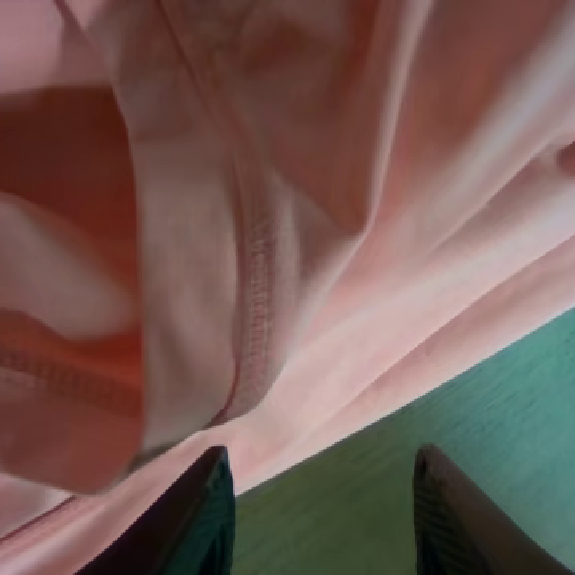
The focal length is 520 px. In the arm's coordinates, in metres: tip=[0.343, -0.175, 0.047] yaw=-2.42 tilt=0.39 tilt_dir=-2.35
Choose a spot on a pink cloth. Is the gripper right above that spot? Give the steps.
Pink cloth: pixel (104, 264)
Going straight down, the gripper lands at: (247, 333)
Error right in the picture ~ -0.032 m
Error up in the picture ~ 0.028 m
Picture right, in the arm's axes = (cos(yaw), sin(yaw)) = (cos(-2.42), sin(-2.42)) = (-0.751, -0.661)
Picture up, in the arm's axes = (-sin(yaw), cos(yaw)) = (0.661, -0.751)
Move = error right * picture right + error up * picture up = -0.032 * (-0.751, -0.661) + 0.028 * (0.661, -0.751) = (0.043, 0.000) m
Goal = tip + move = (0.343, -0.175) + (0.043, 0.000) = (0.386, -0.175) m
Distance to move = sqrt(0.043**2 + 0.000**2) = 0.043 m
Lined up (within 0.02 m)? 0.043 >= 0.02, so no
